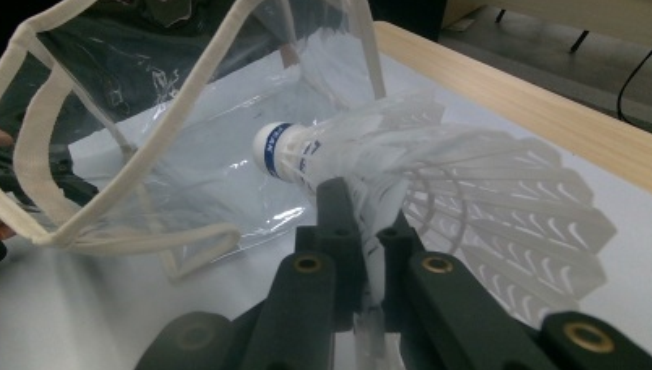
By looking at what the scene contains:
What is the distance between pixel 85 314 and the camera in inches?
11.21

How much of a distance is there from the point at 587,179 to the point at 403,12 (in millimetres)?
1103

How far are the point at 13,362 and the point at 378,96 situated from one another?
34.7 cm

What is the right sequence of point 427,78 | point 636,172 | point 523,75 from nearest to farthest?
point 636,172
point 427,78
point 523,75

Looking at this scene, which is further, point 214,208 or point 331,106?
point 331,106

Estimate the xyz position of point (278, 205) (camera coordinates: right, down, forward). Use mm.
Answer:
(-45, 19, 334)

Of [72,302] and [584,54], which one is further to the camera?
[584,54]

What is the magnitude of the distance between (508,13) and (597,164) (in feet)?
6.29

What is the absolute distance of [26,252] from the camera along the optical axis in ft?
1.10

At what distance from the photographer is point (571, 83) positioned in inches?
57.09

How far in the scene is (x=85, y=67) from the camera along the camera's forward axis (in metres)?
0.29

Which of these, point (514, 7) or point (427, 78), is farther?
point (514, 7)

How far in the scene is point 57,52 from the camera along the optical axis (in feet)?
0.81

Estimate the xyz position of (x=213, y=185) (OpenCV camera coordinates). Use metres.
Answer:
(-0.115, 0.001, 0.359)

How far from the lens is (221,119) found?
17.08 inches

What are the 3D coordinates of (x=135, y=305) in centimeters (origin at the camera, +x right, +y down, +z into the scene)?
(-15.6, 9.9, 28.3)

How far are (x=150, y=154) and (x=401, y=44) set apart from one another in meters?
0.46

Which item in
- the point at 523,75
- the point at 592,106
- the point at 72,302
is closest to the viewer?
the point at 72,302

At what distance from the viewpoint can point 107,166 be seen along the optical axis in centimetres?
39.4

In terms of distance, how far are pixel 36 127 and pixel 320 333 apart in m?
0.29

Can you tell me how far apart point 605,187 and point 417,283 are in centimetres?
32.1

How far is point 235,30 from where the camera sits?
7.79 inches

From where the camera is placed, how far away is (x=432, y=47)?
20.54 inches
